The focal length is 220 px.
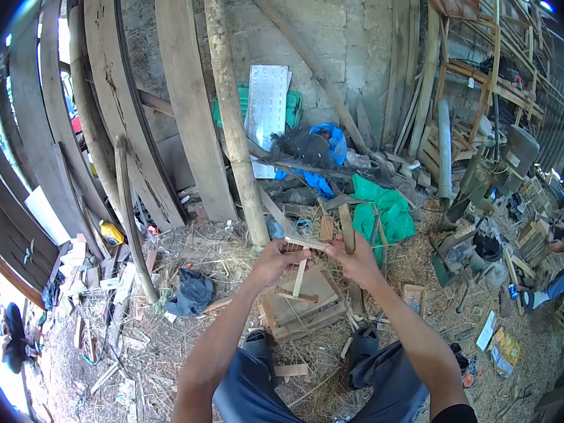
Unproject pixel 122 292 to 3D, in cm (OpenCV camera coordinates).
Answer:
(-85.8, 42.4, 86.8)

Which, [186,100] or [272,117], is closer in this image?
[186,100]

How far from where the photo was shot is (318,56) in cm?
106.8

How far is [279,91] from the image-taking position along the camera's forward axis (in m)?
1.10

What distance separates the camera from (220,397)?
0.964ft

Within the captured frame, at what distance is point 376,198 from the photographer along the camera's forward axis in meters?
0.95

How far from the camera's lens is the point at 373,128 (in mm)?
1394

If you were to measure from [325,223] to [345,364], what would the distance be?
0.62 m

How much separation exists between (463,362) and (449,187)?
0.91m

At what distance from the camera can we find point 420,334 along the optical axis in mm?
251

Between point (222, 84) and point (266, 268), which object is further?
point (222, 84)

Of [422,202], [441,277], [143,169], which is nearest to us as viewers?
[441,277]

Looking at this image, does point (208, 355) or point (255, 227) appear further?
point (255, 227)

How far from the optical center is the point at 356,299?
1.290 feet

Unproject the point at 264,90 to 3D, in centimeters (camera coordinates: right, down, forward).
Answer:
(-10.4, -68.6, 109.0)

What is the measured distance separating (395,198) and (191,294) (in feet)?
3.34

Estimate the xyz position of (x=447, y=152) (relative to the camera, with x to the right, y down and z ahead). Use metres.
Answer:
(0.982, -0.361, 0.981)

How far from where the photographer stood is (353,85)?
1.22m

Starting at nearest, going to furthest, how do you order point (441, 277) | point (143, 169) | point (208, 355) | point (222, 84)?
1. point (208, 355)
2. point (222, 84)
3. point (441, 277)
4. point (143, 169)

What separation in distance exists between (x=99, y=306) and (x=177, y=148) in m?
1.08

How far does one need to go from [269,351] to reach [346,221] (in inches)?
23.99

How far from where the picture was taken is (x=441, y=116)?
104.7 cm

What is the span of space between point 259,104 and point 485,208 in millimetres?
1214
